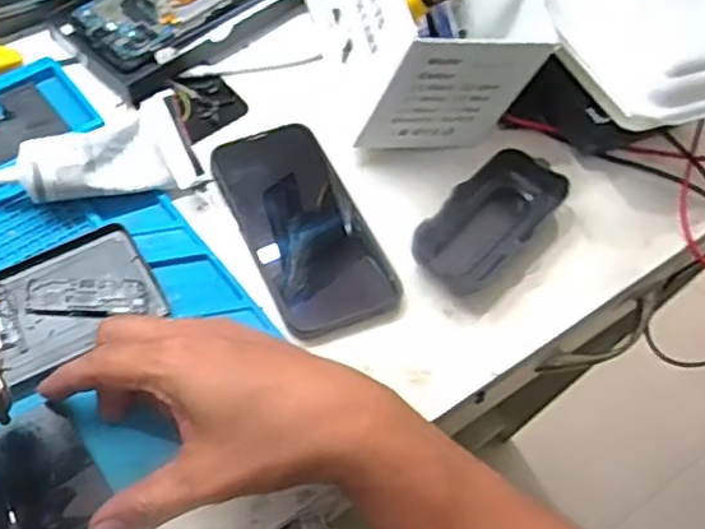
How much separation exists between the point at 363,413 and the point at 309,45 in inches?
12.26

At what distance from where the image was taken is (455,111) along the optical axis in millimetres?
494

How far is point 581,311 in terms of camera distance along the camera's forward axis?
477 millimetres

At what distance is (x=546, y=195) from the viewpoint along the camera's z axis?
1.663 ft

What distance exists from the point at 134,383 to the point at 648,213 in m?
0.36

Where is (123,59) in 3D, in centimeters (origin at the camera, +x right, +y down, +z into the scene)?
(-16.4, -14.5, 51.2)

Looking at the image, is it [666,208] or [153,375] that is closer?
[153,375]

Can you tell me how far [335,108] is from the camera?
0.50 meters

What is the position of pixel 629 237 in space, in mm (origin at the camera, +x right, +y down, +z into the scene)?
(172, -15, 520)

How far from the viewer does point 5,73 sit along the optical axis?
49.5cm

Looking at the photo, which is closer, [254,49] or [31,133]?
[31,133]

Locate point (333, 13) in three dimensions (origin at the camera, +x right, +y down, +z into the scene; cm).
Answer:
(-1.7, -16.9, 52.2)

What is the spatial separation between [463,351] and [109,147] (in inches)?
9.81

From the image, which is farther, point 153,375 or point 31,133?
point 31,133

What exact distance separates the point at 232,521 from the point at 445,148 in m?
0.29

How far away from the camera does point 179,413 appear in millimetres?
334

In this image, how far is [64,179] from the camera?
1.410ft

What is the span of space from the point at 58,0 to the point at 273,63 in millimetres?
167

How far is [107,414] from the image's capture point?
378 millimetres

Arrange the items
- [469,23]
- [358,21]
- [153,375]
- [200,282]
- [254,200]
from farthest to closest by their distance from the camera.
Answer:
[254,200], [469,23], [358,21], [200,282], [153,375]

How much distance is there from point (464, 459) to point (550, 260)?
0.18 m

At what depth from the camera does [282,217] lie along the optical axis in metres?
0.85

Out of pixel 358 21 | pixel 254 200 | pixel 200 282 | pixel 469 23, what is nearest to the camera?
pixel 200 282
